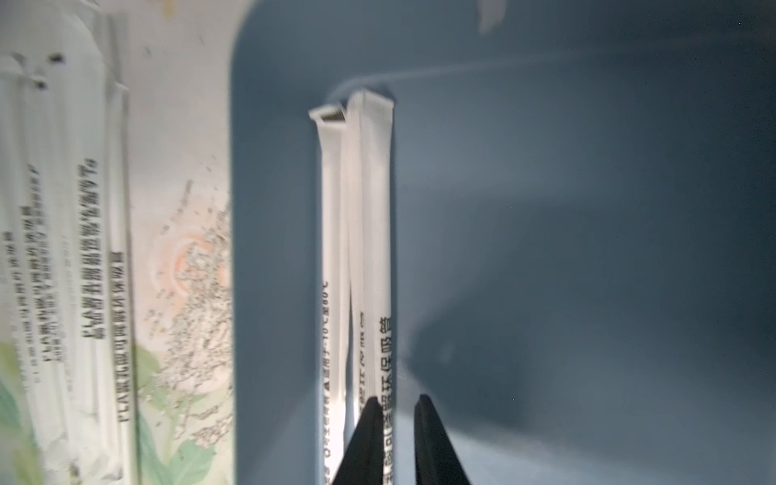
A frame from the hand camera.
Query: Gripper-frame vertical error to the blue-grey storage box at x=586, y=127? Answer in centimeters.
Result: 8.1 cm up
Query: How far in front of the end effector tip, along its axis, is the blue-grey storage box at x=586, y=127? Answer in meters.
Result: About 0.041 m
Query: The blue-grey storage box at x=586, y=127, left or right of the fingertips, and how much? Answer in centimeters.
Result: 6.7 cm right
